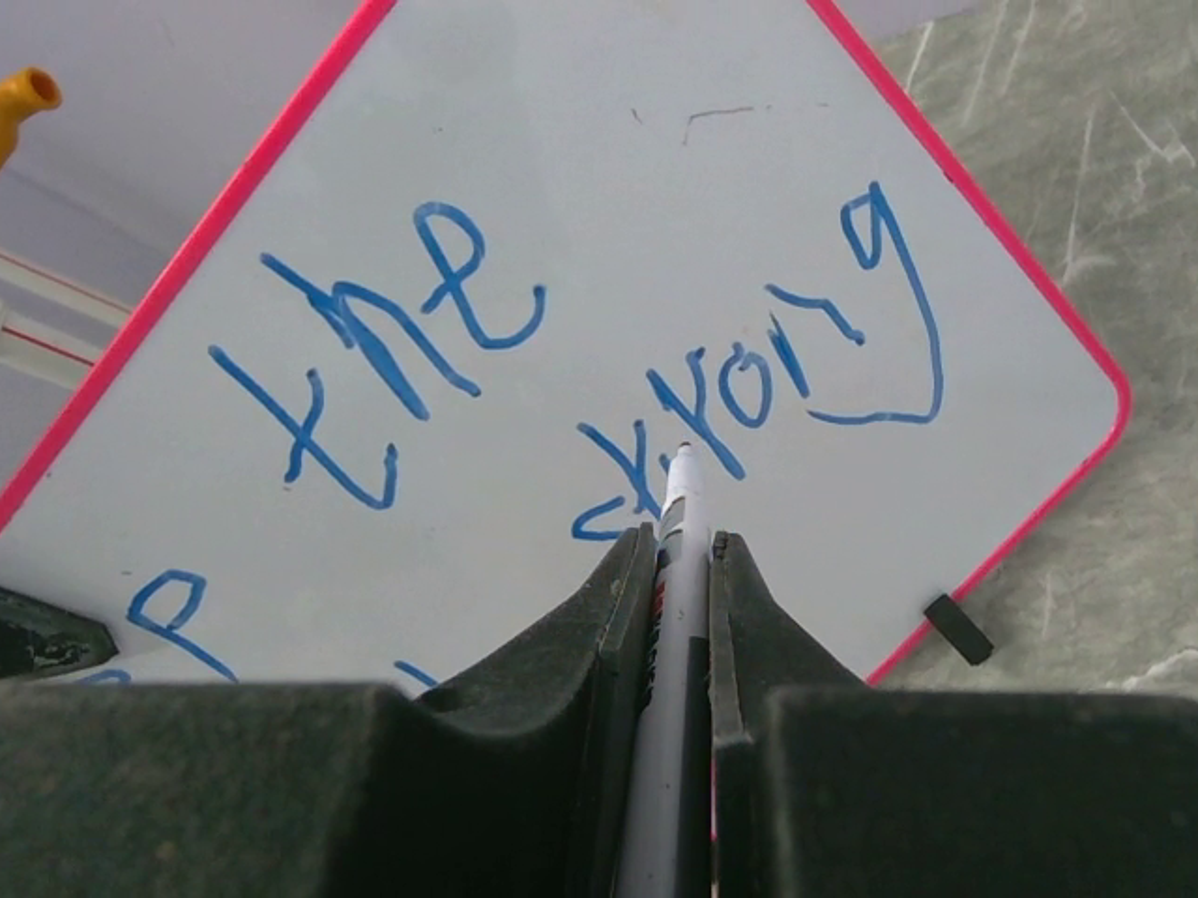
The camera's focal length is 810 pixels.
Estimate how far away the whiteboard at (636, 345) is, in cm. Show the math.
Physical size ≈ 31.3 cm
Edge pixels: (113, 345), (1097, 345)
Size in pixels = 1097 - 113 = 984 px
Distance from the camera = focal length · physical size / size in pixels = 810 · 31.3 / 984 = 25.8 cm
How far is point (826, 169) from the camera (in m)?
0.251
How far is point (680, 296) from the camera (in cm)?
25.1
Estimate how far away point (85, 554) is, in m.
0.238
